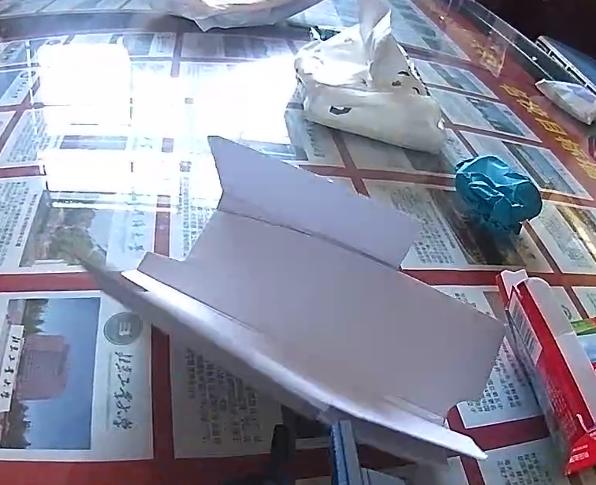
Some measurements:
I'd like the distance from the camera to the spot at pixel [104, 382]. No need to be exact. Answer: Maybe 15 centimetres.
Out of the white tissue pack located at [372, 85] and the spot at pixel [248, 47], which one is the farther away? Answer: The spot at pixel [248, 47] is further.
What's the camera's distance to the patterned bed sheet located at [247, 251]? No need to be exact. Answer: There isn't a patterned bed sheet in this view.
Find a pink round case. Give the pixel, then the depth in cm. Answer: No pink round case in view, so I can't say.
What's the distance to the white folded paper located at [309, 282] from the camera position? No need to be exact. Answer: Close to 16 centimetres.
